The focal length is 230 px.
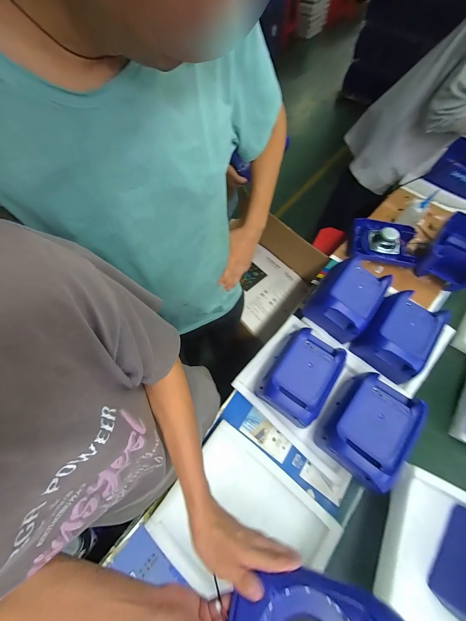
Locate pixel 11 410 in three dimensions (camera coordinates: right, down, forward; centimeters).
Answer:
(-14.5, 6.5, 14.8)

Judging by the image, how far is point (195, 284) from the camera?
497 mm

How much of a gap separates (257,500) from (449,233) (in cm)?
105.2

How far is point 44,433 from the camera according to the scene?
0.567 ft

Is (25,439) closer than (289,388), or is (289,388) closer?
(25,439)

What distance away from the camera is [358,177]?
1.063 metres

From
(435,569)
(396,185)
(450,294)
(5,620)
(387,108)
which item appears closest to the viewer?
(5,620)

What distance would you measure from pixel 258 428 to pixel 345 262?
0.553m

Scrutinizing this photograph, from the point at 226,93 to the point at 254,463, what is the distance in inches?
29.03

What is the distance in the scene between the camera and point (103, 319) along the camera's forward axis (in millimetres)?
201

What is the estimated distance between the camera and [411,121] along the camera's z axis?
84.5 cm

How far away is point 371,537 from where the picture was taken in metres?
0.558

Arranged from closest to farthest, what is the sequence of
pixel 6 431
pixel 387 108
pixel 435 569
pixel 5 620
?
pixel 6 431, pixel 5 620, pixel 435 569, pixel 387 108

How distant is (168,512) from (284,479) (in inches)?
11.33

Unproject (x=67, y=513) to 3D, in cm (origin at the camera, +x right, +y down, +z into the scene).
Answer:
(-17.9, 22.0, 24.5)

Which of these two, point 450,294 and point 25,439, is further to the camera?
point 450,294

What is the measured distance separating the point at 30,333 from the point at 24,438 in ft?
0.262

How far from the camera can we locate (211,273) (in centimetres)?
52.8

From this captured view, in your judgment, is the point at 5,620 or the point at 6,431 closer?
the point at 6,431

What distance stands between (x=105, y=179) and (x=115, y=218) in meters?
0.054

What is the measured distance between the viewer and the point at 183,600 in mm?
289

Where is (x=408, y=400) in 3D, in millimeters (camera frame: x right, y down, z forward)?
(417, 214, 537)

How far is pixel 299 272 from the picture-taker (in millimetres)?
1107
